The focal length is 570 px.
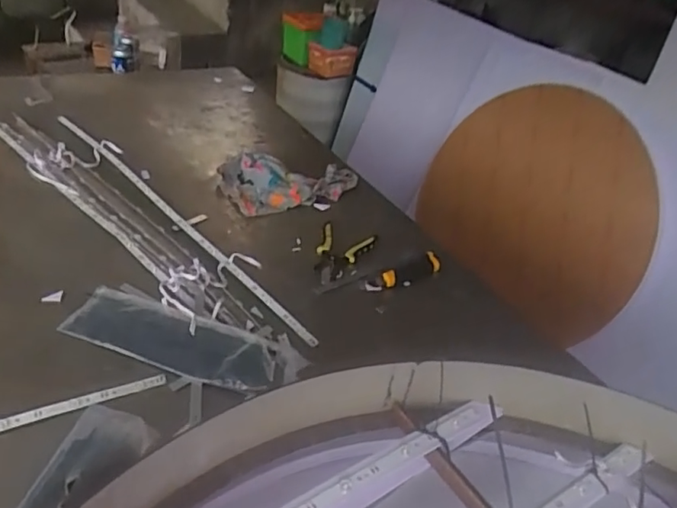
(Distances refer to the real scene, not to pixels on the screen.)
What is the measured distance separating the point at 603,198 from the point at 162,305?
148.8 cm

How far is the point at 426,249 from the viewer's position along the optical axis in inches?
42.35

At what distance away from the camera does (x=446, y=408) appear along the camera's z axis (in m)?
0.67

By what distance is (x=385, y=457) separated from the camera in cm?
56.4

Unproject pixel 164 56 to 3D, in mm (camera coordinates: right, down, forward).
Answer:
(-597, -675, 1957)

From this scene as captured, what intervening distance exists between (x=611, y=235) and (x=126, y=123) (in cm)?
144.9

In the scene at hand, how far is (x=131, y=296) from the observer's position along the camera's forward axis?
853 millimetres

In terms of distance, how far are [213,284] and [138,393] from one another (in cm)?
23.2

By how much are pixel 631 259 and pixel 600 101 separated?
48.4 cm

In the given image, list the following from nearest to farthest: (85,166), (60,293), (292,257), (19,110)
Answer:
(60,293) < (292,257) < (85,166) < (19,110)

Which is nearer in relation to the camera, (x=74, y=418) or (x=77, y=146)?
(x=74, y=418)

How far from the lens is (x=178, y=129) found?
1.39 meters

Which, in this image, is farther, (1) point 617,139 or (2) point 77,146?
(1) point 617,139

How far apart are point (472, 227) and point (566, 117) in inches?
20.71

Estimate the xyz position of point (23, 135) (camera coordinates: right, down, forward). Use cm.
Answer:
(-69.2, -26.0, 125.4)

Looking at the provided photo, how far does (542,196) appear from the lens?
6.486ft

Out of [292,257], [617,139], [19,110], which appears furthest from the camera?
[617,139]

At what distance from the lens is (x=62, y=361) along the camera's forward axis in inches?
29.94

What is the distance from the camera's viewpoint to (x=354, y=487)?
0.54m

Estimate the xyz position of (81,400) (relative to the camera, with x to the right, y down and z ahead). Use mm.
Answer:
(-312, 178, 694)

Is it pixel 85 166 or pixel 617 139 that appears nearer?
pixel 85 166

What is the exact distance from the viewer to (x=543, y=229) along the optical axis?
1.97 meters

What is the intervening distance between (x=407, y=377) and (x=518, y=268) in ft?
4.86
